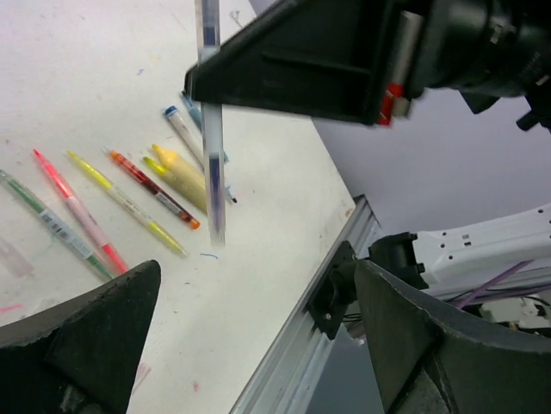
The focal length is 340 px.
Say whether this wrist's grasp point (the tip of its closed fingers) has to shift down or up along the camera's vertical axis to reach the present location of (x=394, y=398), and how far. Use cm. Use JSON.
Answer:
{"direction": "down", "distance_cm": 3.4}

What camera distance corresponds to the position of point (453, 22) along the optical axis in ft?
0.510

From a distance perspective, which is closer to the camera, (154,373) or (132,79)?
(154,373)

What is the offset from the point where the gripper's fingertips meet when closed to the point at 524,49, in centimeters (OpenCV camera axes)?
(13.7, -10.9, 2.7)

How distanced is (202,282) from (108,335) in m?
0.264

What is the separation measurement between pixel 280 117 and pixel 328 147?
8.14 inches

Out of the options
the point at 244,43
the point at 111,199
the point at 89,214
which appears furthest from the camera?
the point at 111,199

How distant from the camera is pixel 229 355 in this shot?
13.96 inches

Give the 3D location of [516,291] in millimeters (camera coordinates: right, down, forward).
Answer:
(493, 170, 692)

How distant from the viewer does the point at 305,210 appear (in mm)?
574

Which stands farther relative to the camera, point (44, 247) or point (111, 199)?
point (111, 199)

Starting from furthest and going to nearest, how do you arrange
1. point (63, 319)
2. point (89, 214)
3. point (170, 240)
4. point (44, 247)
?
point (170, 240) → point (89, 214) → point (44, 247) → point (63, 319)

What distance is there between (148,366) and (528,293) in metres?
0.741

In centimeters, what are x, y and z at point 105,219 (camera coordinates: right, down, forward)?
(-15.6, 0.9, 29.6)

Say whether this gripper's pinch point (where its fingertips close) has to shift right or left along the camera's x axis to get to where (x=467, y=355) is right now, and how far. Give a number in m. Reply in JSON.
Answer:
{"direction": "right", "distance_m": 0.045}

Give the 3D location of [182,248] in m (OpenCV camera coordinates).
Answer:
(-0.101, 0.040, 0.344)

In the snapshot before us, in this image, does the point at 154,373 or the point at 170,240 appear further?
the point at 170,240

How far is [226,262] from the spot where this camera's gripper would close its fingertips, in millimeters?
255

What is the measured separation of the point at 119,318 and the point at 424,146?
0.713 meters

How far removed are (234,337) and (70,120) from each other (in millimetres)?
270

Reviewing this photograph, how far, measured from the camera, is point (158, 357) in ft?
0.964

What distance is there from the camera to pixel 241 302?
1.288 feet

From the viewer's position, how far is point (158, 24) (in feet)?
1.431

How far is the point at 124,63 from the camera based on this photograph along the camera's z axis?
37.1 centimetres

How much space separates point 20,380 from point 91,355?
26 mm

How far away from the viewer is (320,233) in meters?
0.593

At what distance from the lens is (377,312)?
11.9 centimetres
